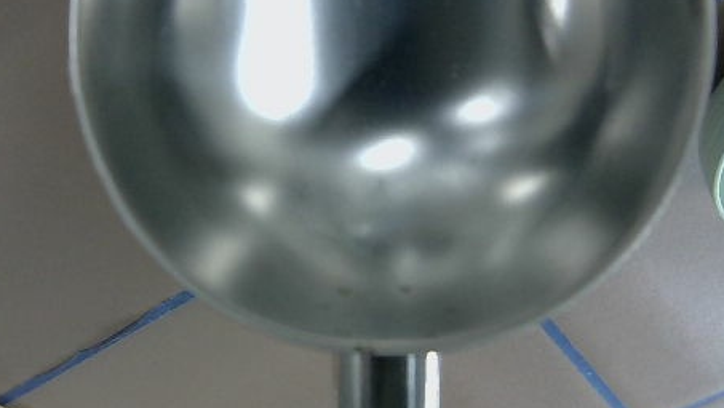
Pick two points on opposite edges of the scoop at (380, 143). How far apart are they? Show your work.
Real span ≈ 9.9 cm
Endpoints: (88, 143), (688, 143)
Span in pixels = 688 - 88 = 600 px
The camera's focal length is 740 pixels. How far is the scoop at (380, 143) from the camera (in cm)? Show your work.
Depth = focal length × real span / span in pixels = 740 × 9.9 / 600 = 12.2 cm
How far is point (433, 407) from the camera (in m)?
0.111
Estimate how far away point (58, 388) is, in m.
0.512
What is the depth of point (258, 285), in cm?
10.9
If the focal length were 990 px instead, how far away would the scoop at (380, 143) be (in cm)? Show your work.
Depth = focal length × real span / span in pixels = 990 × 9.9 / 600 = 16.3 cm
